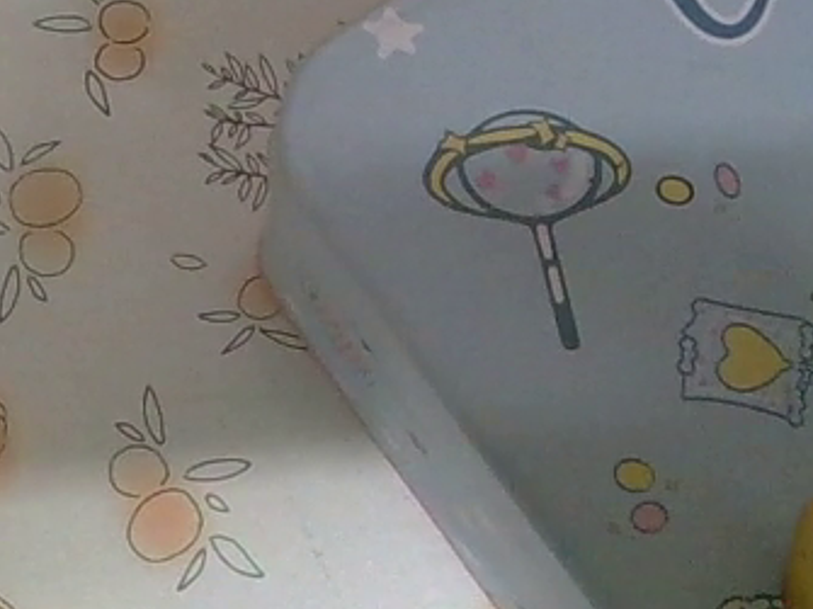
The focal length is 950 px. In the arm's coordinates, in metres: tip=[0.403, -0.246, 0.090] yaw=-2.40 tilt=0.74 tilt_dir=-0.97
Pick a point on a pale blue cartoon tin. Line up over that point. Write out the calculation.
Pale blue cartoon tin: pixel (666, 236)
Where the gripper would land: (258, 526)
Error right in the image ≈ 0.038 m
Error up in the image ≈ 0.031 m
Image right, in the arm's axes = (cos(yaw), sin(yaw)) = (cos(-2.40), sin(-2.40)) = (-0.737, -0.675)
Image up, in the arm's axes = (-sin(yaw), cos(yaw)) = (0.675, -0.737)
Move = error right * image right + error up * image up = 0.038 * (-0.737, -0.675) + 0.031 * (0.675, -0.737) = (-0.007, -0.048) m
Target = tip + move = (0.403, -0.246) + (-0.007, -0.048) = (0.396, -0.294) m
Distance to move = sqrt((-0.007)^2 + (-0.048)^2) = 0.049 m
Lined up to begin with (within 0.02 m)? 0.049 >= 0.02, so no
